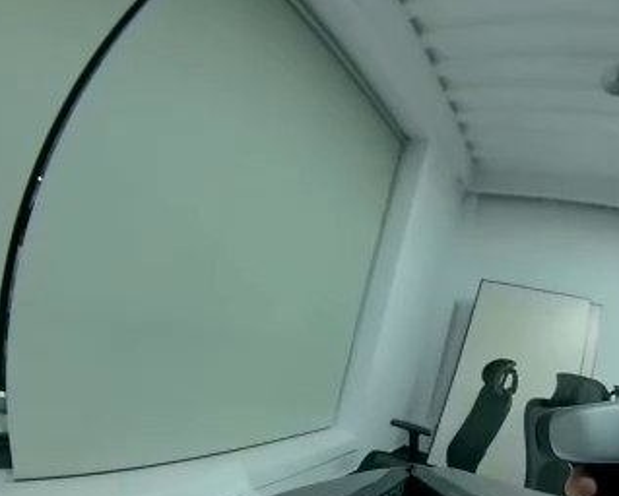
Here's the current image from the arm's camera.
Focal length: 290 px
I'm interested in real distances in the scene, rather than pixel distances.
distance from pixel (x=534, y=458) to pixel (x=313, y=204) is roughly 1.7 m
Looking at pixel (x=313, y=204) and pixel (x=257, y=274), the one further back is pixel (x=313, y=204).
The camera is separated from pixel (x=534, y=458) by 0.8 m.
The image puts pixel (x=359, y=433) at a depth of 1.8 m.
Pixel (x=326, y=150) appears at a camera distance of 1.7 m.
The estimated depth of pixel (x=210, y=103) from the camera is 1.2 m.
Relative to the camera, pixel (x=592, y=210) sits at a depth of 1.9 m.
